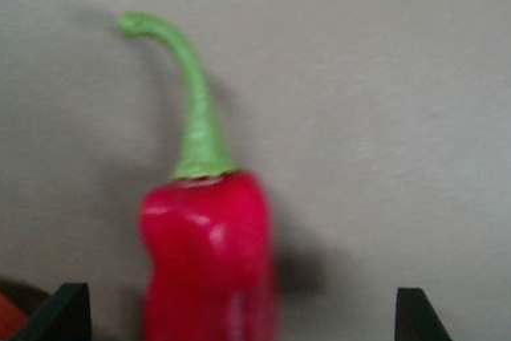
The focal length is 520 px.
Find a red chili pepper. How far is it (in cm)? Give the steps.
Position in the image: (210, 305)
Opposite edges: (141, 225), (268, 222)
Span in the image = √((268 − 141)² + (225 − 222)²) = 127 px
True span ≈ 3.2 cm
Distance from the camera = focal length × true span / span in the image = 520 × 3.2 / 127 = 13.1 cm
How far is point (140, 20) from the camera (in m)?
0.160
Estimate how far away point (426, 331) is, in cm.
12.4
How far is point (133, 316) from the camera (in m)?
0.168
